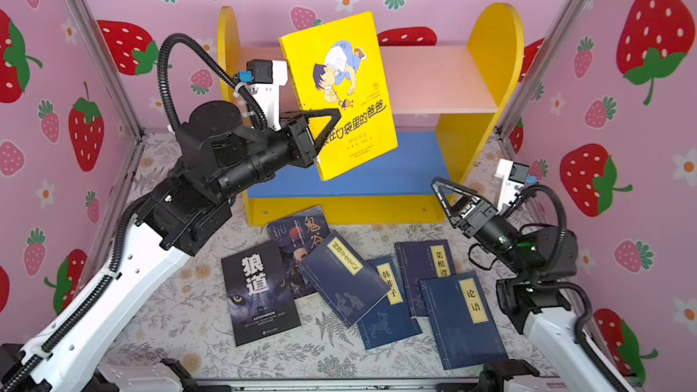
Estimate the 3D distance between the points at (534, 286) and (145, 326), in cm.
77.1
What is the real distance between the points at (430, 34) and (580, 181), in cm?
51.9
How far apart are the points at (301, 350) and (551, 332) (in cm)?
47.9
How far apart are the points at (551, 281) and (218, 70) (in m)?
0.598
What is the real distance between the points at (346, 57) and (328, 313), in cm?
58.3
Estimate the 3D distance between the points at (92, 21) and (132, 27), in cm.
9.2
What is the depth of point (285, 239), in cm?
97.8
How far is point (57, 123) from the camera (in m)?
0.882
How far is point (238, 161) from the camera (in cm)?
44.8
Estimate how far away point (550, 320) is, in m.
0.548
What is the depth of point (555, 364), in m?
0.529
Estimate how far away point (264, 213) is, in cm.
103.0
